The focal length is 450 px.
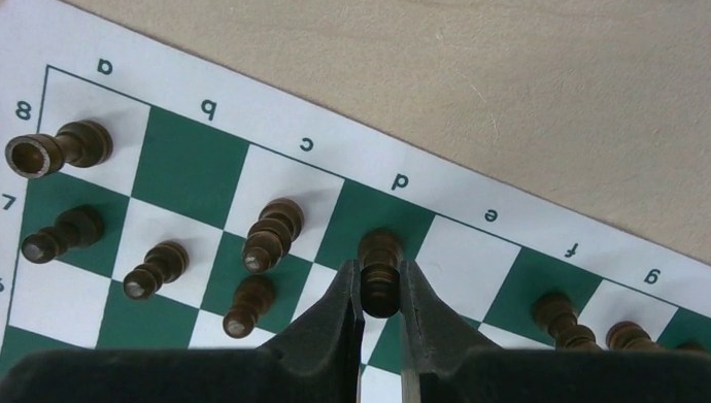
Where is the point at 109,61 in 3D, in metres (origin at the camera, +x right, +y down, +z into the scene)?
(-0.085, -0.049, 0.163)

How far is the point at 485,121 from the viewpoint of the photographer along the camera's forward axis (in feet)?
0.529

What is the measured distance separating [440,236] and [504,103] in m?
0.055

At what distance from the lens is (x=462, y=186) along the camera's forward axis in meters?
0.167

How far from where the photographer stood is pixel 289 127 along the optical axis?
165 mm

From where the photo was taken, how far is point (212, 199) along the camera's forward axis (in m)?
0.174

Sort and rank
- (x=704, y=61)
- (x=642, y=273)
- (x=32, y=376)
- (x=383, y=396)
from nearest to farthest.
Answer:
(x=32, y=376) → (x=704, y=61) → (x=642, y=273) → (x=383, y=396)

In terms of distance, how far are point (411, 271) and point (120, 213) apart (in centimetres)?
11.9

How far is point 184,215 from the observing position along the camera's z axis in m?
0.177

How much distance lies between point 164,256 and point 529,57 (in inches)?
5.96

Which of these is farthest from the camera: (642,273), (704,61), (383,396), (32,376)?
(383,396)

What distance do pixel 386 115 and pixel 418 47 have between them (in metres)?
0.026

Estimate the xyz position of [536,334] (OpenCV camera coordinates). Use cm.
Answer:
(7.6, 5.6, 18.1)

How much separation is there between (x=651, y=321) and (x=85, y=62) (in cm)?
24.0

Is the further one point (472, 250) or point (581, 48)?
point (472, 250)

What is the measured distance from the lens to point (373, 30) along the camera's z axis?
0.156 metres

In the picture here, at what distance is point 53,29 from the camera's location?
162 millimetres

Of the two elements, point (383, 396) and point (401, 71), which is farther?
point (383, 396)

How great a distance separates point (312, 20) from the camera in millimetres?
156

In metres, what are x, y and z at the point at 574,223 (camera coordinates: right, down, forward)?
(0.085, 0.008, 0.168)

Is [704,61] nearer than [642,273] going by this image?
Yes

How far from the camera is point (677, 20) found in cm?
14.8

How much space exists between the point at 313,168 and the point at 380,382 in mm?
98
